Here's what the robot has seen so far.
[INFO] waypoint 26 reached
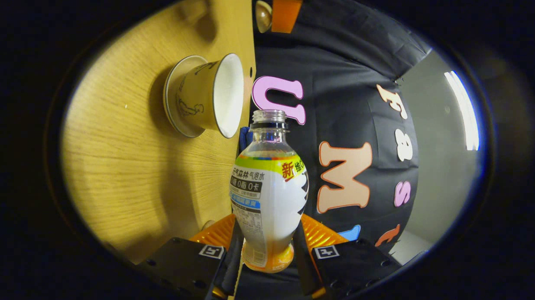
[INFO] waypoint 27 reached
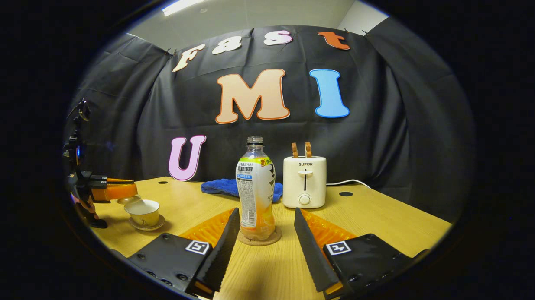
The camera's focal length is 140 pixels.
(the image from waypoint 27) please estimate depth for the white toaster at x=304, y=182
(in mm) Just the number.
348
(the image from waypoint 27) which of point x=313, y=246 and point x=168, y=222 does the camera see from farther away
point x=168, y=222
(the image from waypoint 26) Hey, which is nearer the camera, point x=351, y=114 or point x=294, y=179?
point x=294, y=179
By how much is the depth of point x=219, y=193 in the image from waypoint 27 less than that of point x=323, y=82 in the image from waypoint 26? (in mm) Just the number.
217
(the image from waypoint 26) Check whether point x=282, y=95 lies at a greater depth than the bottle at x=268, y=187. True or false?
True
